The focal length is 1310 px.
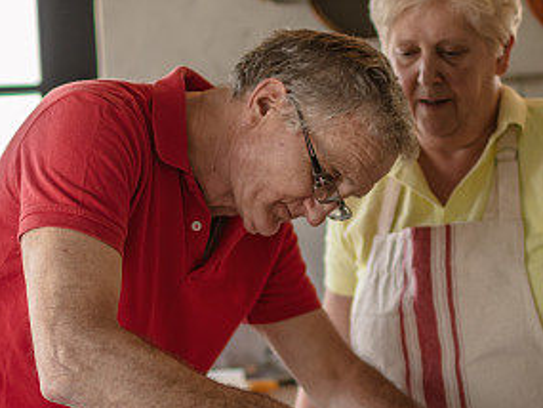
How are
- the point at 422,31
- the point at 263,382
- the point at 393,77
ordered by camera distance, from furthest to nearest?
1. the point at 263,382
2. the point at 422,31
3. the point at 393,77

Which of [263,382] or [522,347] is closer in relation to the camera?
[522,347]

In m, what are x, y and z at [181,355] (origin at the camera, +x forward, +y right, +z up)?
(1.81, -0.12, -0.21)

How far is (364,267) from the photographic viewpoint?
7.36 feet

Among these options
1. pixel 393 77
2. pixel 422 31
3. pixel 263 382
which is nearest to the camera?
pixel 393 77

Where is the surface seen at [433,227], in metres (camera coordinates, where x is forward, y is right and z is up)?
(2.17, 0.27, -0.04)

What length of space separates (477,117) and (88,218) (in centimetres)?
85

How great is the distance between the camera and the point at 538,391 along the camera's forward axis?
210cm

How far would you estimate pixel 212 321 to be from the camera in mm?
1837

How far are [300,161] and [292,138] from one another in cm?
3

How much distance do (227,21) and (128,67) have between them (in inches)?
11.7

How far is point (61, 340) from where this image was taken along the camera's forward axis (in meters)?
1.42

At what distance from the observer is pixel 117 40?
11.6 feet

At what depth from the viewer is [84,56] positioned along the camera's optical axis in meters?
3.67

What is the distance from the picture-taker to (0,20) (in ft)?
12.1

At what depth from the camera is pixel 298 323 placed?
2001mm

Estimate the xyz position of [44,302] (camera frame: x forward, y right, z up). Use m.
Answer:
(1.44, -0.25, -0.11)

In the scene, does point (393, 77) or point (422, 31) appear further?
point (422, 31)

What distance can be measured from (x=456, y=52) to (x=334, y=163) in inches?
21.6

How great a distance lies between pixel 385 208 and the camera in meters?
2.21

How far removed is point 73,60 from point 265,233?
206 cm

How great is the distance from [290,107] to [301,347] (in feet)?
1.70
